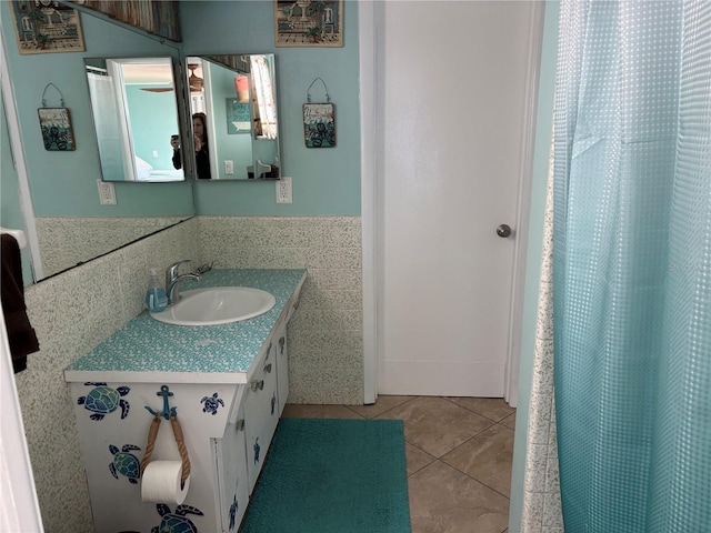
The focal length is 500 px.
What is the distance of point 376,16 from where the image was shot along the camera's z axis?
249 centimetres

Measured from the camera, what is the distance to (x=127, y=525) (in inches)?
63.9

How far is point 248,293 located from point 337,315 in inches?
25.1

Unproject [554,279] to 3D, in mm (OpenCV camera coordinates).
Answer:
(400, 26, 1012)

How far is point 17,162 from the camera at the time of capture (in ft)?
4.33

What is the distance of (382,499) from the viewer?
83.9 inches

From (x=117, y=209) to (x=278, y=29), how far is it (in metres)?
1.20

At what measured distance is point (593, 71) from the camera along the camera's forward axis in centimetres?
80

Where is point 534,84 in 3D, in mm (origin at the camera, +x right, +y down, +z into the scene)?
(872, -883, 2449)

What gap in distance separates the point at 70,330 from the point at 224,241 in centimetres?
119

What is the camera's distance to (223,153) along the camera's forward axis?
2.53 m

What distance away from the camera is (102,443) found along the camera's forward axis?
1560 mm

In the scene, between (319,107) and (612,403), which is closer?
(612,403)

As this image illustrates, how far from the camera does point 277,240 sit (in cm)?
262

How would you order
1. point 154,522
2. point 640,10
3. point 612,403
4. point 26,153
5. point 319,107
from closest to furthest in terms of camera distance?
point 640,10 → point 612,403 → point 26,153 → point 154,522 → point 319,107

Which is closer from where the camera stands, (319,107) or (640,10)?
(640,10)

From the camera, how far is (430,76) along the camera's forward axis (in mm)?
2541

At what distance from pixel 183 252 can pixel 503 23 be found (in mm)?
1915

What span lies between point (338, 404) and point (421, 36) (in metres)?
2.01

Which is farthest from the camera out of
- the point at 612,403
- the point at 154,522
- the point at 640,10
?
the point at 154,522

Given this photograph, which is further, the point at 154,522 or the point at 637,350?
the point at 154,522

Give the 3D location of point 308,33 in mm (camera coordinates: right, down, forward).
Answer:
(-225, -1108, 2398)

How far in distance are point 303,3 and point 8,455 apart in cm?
237
